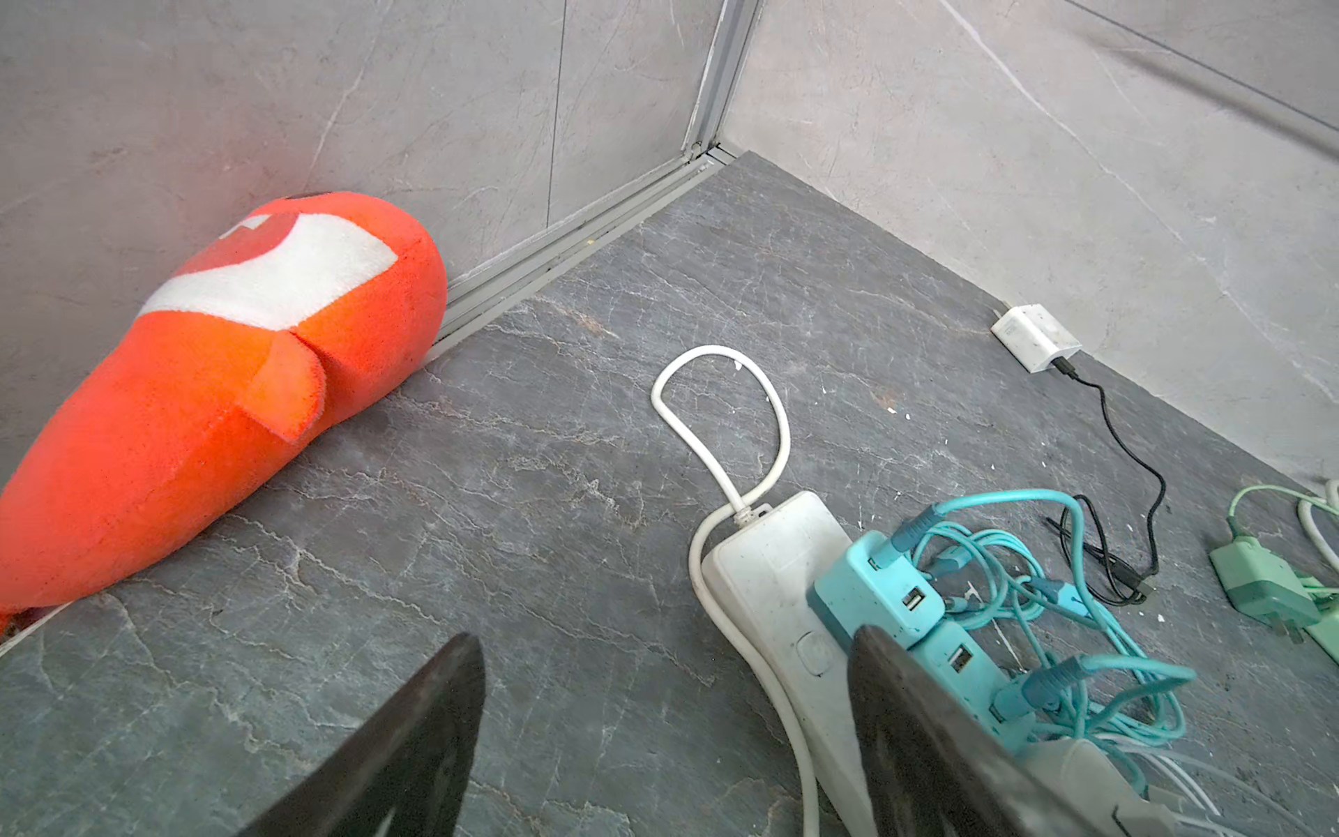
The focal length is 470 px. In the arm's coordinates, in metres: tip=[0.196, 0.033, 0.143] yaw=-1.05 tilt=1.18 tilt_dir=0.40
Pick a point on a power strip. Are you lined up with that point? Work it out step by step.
Power strip: pixel (764, 612)
Spot straight below the gripper: (578, 745)
Error right in the image: about 0.072 m
Error up in the image: about 0.043 m
Image right, in the arm's axes = (cos(yaw), sin(yaw)) = (cos(-1.05), sin(-1.05)) = (0.498, -0.867)
Image up, in the arm's axes = (-sin(yaw), cos(yaw)) = (0.867, 0.498)
Move = error right * image right + error up * image up = 0.072 * (0.498, -0.867) + 0.043 * (0.867, 0.498) = (0.073, -0.041) m
New position = tip + move = (0.196, 0.033) + (0.073, -0.041) = (0.269, -0.008) m
Distance to move = sqrt(0.073^2 + (-0.041)^2) = 0.084 m
Lined up (within 0.02 m)? 0.084 >= 0.02, so no
